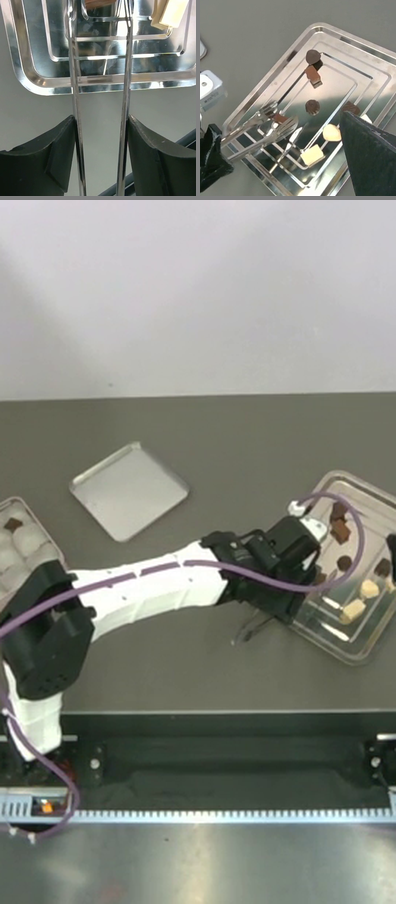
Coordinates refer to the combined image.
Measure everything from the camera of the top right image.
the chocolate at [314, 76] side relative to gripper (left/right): right
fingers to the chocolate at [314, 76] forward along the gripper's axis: 24.1 cm
